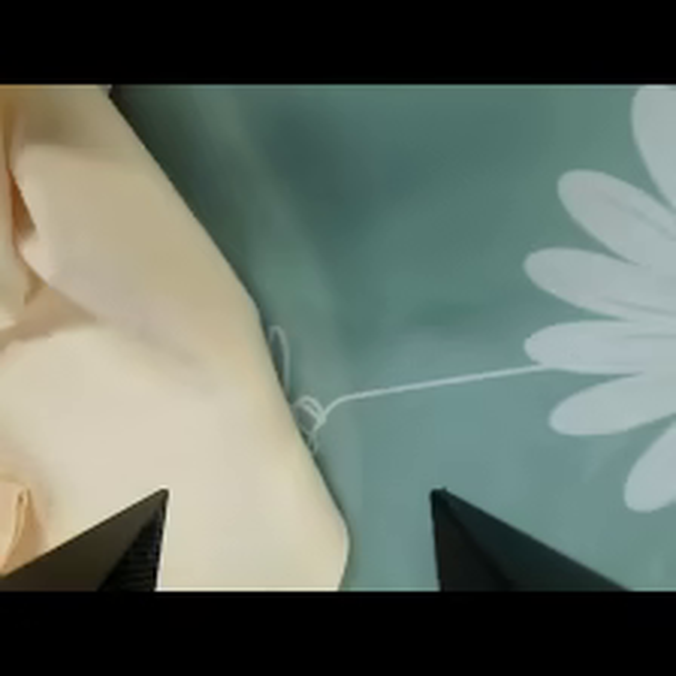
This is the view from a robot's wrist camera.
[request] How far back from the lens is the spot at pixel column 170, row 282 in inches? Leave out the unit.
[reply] 8.4
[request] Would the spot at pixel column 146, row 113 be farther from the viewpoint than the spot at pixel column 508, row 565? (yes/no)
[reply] Yes
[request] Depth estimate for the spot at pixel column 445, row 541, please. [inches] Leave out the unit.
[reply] 7.2
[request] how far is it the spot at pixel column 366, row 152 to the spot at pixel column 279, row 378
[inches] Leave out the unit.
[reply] 3.1
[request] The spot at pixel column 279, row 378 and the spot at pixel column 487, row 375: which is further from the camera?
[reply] spot at pixel column 279, row 378
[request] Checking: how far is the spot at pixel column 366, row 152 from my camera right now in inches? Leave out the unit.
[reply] 7.4
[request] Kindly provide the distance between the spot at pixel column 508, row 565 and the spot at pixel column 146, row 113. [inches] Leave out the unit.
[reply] 6.4
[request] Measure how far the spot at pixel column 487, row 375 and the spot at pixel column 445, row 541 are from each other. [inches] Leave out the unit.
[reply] 1.9
